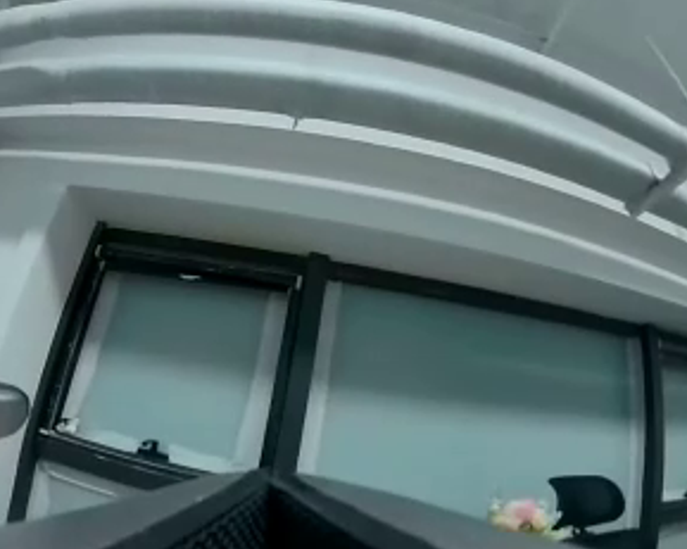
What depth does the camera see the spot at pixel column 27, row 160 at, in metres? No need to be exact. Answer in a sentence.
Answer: The distance between the lens and the spot at pixel column 27, row 160 is 1.05 m.
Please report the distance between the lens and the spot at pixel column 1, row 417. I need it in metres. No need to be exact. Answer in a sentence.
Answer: Judging by eye, the spot at pixel column 1, row 417 is 0.12 m from the camera.
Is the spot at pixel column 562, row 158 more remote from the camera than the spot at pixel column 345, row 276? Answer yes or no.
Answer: no
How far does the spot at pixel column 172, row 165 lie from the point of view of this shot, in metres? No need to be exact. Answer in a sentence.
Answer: From the lens, the spot at pixel column 172, row 165 is about 1.15 m away.
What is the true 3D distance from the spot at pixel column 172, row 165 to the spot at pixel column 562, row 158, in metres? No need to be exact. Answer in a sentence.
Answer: The Euclidean distance from the spot at pixel column 172, row 165 to the spot at pixel column 562, row 158 measures 1.28 m.
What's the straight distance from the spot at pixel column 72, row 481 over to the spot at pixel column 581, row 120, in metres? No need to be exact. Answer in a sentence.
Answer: The distance separating the spot at pixel column 72, row 481 and the spot at pixel column 581, row 120 is roughly 2.12 m.
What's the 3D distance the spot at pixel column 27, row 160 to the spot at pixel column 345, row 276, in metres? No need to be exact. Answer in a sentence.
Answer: The distance of the spot at pixel column 27, row 160 from the spot at pixel column 345, row 276 is about 1.36 m.
